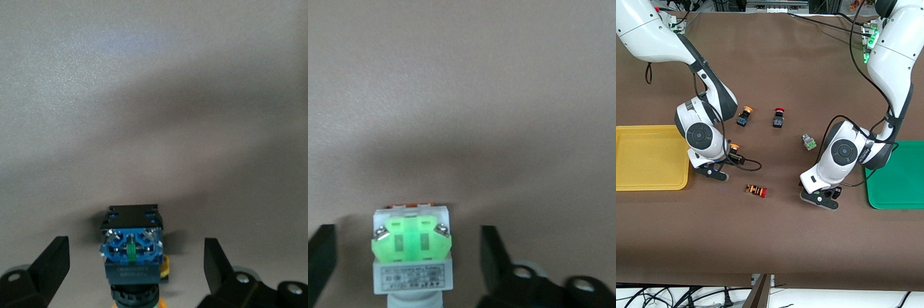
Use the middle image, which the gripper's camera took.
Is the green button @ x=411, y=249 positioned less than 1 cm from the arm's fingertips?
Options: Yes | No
No
